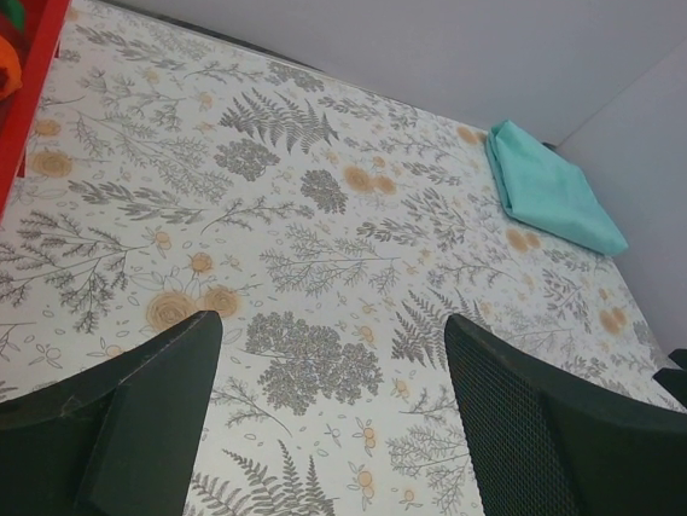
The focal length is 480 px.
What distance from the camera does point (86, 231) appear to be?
36.3 centimetres

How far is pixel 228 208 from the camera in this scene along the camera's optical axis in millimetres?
446

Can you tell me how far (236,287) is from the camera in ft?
1.33

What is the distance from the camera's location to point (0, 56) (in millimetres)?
285

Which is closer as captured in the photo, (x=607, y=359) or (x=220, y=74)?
(x=220, y=74)

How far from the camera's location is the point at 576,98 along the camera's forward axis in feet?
2.75

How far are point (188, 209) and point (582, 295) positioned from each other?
563 mm

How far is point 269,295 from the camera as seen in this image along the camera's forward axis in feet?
1.37

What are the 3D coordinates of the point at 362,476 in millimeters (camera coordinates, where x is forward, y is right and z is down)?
(370, 15, 173)

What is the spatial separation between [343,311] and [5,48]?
0.32 m

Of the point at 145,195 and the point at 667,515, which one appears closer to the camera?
the point at 667,515

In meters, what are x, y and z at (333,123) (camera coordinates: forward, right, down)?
(0.604, -0.012, -0.170)

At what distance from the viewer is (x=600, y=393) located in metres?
0.09

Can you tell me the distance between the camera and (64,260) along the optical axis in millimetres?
342

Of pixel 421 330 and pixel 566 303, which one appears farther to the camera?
pixel 566 303

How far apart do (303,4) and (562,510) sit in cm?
62.9

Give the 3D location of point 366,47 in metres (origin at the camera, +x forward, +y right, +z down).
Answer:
(0.660, 0.032, -0.291)

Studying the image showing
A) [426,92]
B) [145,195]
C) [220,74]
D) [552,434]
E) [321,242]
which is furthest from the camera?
[426,92]

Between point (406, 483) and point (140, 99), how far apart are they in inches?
16.99

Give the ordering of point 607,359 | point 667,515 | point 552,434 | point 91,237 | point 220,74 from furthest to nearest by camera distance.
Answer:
point 607,359 → point 220,74 → point 91,237 → point 552,434 → point 667,515

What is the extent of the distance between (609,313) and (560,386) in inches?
27.89

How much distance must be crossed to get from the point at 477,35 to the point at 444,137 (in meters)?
0.15

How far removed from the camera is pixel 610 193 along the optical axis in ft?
2.80
